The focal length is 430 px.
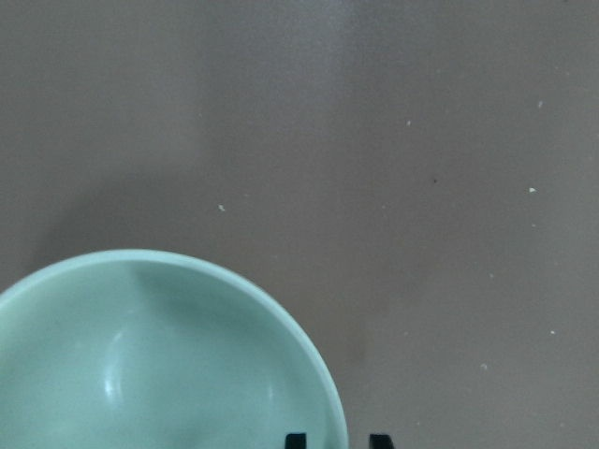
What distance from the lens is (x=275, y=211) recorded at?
188mm

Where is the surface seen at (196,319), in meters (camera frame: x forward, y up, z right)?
(0.184, -0.041, -0.044)

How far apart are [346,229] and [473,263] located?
0.188 ft

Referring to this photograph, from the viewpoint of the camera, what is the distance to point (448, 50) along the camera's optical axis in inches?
7.23

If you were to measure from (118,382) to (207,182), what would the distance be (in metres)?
0.093

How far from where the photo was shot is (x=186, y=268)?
14.4cm

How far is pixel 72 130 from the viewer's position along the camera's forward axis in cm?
18.6

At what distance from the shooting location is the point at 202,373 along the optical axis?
188mm

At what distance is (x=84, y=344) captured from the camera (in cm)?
17.4

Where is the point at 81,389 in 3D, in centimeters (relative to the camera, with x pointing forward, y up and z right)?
(17.9, -6.9, -9.1)

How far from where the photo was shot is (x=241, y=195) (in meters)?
0.188

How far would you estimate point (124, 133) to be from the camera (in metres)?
0.186

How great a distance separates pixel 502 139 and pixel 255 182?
108 mm

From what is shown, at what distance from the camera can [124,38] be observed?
7.22 inches

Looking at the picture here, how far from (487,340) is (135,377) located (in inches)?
6.08

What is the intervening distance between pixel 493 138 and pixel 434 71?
38 millimetres

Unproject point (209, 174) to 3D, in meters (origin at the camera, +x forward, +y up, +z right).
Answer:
(0.187, 0.021, -0.040)

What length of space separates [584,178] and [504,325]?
0.238ft
